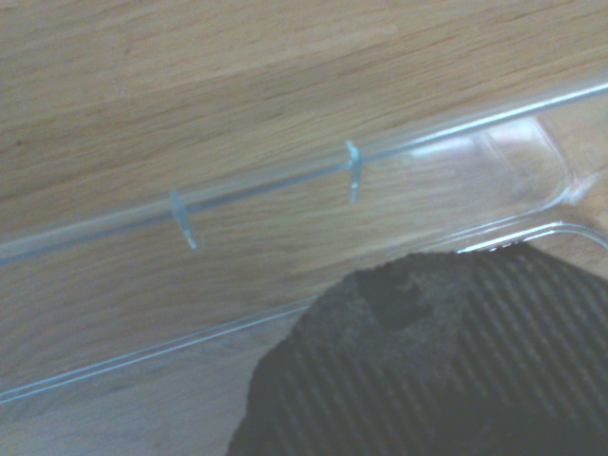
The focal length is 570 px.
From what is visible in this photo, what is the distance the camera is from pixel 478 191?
0.758ft

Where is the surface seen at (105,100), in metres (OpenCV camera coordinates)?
(-0.078, -0.048, 0.228)

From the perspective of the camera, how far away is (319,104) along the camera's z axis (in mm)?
230

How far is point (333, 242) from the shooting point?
0.732 ft

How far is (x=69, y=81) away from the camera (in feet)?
0.755

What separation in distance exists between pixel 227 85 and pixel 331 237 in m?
0.074

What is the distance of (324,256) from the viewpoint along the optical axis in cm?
22.2

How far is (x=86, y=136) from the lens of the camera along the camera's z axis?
22.5 cm

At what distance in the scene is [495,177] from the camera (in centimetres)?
23.3

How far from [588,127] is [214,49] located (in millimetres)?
155

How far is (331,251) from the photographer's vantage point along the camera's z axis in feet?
0.729

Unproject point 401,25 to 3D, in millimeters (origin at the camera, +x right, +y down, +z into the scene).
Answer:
(40, -82, 239)

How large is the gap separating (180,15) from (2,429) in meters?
0.171

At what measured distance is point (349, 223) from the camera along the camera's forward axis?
0.739 feet

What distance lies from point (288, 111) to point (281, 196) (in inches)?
1.34

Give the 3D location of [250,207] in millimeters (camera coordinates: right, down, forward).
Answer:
(-22, -6, 225)

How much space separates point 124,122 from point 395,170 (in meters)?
0.108

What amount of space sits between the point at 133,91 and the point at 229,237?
0.229 ft
